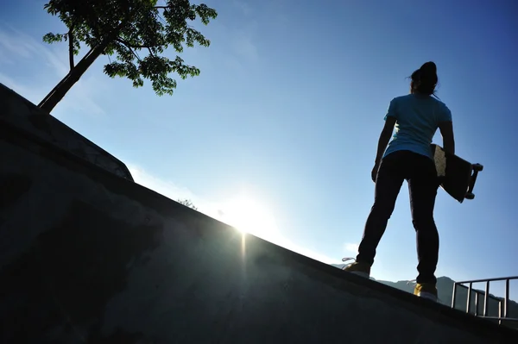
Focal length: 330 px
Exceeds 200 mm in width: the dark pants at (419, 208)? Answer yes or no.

Yes

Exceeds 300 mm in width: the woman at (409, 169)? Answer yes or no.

Yes

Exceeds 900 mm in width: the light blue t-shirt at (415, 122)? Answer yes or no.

No

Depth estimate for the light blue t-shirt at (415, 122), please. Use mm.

2405 mm

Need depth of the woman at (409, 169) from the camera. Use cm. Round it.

227 cm

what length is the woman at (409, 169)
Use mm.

1587 mm

